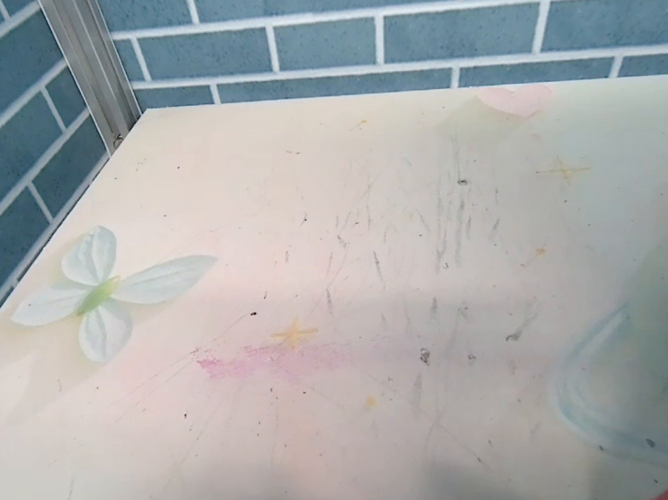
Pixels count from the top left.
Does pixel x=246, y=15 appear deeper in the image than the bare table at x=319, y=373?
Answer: Yes
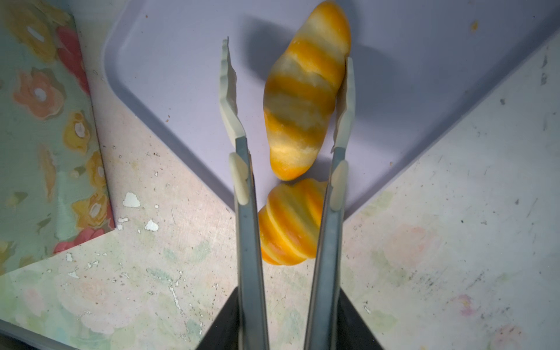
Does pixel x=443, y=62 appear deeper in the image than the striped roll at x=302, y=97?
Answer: Yes
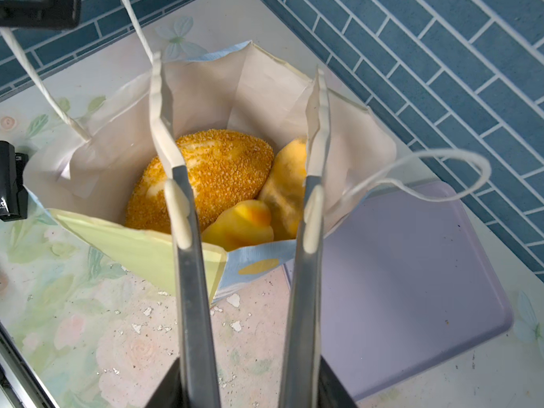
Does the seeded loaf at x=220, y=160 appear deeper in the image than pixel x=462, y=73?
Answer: No
